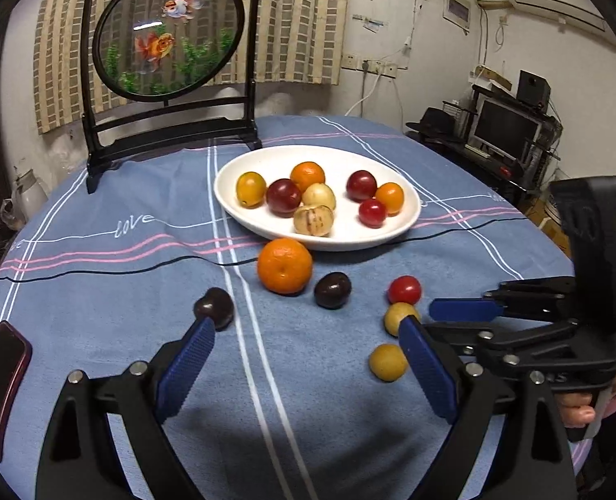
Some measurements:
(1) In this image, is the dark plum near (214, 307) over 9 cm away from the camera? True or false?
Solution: true
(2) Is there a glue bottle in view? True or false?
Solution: false
